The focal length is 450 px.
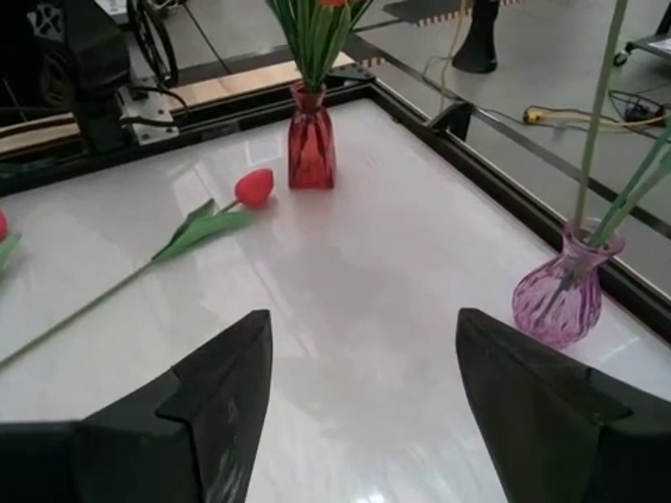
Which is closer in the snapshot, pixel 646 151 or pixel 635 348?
pixel 635 348

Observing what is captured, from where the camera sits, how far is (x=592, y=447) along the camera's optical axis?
0.201 ft

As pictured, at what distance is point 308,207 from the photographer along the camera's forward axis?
49.7 centimetres

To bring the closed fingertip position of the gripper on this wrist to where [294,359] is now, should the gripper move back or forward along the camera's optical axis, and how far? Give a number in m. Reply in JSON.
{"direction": "forward", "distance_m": 0.255}

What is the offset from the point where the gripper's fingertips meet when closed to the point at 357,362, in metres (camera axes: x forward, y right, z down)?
(0.253, 0.010, 0.070)

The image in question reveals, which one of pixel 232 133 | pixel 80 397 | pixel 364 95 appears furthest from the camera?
pixel 364 95

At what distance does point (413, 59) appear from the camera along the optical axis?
279.0 centimetres

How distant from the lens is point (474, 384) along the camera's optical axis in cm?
9.6

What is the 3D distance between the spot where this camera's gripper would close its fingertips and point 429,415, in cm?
25.2

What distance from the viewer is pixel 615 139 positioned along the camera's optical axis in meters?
2.12

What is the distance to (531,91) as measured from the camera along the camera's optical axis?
97.17 inches

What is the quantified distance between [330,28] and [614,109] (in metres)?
2.44

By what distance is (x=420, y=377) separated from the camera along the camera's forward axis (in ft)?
1.16

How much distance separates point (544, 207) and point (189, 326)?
0.37m

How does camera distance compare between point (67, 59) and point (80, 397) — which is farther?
point (67, 59)

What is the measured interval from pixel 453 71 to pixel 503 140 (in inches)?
29.37

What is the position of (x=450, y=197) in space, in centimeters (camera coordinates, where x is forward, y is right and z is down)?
(50.9, 12.8, -6.0)

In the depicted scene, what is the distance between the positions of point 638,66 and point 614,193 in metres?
1.30

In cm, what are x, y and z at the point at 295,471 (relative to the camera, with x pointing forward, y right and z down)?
(30.3, -2.7, 14.9)

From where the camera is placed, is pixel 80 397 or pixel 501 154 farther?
pixel 501 154

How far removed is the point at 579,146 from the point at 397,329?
2.09 metres

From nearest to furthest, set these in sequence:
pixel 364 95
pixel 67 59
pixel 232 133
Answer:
pixel 67 59
pixel 232 133
pixel 364 95

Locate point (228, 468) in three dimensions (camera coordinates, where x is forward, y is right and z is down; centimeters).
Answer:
(7.1, -1.7, 3.5)

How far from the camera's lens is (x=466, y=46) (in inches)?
103.82

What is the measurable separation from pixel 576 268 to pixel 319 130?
0.28m

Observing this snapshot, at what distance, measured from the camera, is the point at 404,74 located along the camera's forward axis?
2.63 m

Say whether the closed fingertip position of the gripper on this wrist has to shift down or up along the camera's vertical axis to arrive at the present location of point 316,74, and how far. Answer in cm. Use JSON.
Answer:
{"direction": "up", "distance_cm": 18.7}
